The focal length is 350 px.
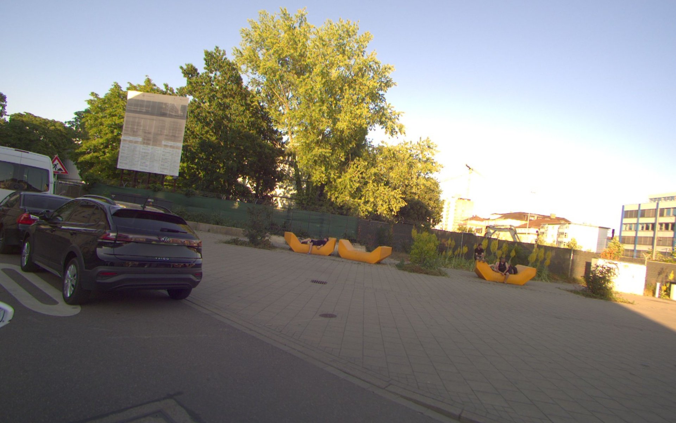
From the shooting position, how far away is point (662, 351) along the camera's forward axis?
23.6ft

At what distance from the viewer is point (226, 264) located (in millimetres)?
10680

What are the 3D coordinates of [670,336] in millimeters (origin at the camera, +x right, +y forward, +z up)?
(8932, 9377, -2992)

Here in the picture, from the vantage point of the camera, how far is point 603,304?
14461 millimetres

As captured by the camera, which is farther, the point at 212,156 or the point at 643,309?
the point at 212,156

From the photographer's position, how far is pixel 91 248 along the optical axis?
15.3 feet

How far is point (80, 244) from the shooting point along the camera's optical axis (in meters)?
4.88

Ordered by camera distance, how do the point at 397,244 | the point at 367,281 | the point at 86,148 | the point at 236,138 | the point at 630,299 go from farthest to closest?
the point at 86,148 → the point at 236,138 → the point at 397,244 → the point at 630,299 → the point at 367,281

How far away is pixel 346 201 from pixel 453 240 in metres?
15.0

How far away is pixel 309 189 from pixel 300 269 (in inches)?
982

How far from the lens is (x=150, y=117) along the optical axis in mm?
27342

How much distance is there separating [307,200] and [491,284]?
77.0 feet

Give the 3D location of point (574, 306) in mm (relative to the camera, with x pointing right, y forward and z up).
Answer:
(8507, 12561, -2972)

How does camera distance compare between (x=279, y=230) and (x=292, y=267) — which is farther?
(x=279, y=230)

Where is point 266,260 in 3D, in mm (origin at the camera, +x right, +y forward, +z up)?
(-2786, 13304, -1448)

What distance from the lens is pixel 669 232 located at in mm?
79735

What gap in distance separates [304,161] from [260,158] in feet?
19.0

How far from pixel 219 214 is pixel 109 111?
31397mm

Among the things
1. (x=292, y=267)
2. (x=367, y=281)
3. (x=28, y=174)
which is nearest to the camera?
(x=367, y=281)

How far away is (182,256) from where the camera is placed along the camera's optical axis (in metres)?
5.33

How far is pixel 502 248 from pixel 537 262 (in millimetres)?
2201

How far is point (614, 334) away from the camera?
8.44 metres

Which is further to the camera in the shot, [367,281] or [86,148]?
[86,148]
